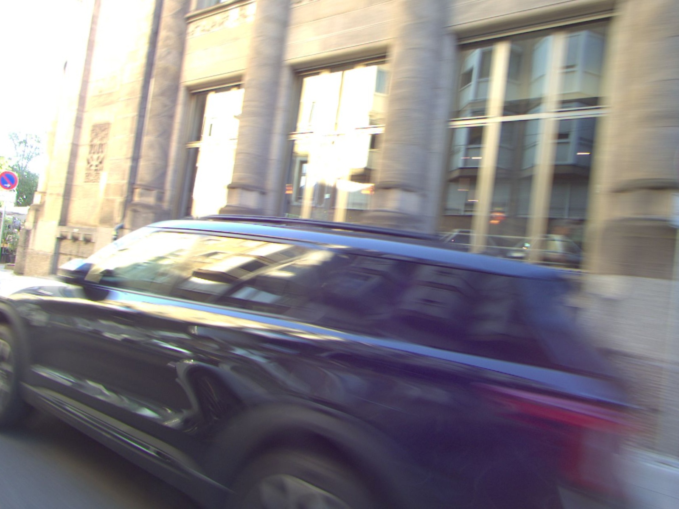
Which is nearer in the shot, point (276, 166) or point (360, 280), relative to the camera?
point (360, 280)

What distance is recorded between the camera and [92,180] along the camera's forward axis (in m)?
11.3

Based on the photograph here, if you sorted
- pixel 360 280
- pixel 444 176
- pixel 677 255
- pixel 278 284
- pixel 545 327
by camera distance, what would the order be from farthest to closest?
1. pixel 444 176
2. pixel 677 255
3. pixel 278 284
4. pixel 360 280
5. pixel 545 327

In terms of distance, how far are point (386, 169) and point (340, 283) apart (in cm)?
508

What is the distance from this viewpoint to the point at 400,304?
1833 mm

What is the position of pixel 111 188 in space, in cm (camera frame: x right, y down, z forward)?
(-570, -158, 1041)

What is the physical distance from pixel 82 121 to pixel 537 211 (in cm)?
1212

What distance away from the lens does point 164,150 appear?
10.2 meters

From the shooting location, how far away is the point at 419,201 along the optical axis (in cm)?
660

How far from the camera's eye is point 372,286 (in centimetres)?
181

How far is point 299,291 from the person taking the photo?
2001 millimetres

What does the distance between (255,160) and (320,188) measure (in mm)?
14782

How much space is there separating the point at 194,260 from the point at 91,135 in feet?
37.1

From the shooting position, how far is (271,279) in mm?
1984

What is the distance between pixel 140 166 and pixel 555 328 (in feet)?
34.4

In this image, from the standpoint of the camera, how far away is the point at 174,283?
7.98 ft

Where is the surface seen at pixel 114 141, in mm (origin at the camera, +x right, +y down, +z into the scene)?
(-5708, -2751, 10576)

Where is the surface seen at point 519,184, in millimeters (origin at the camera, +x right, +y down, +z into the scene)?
(2704, -1011, 6384)

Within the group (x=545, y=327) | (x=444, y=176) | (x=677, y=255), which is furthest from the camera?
(x=444, y=176)

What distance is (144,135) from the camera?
10.2 meters

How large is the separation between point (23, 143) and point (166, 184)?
58.6 meters

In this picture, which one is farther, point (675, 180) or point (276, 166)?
point (276, 166)
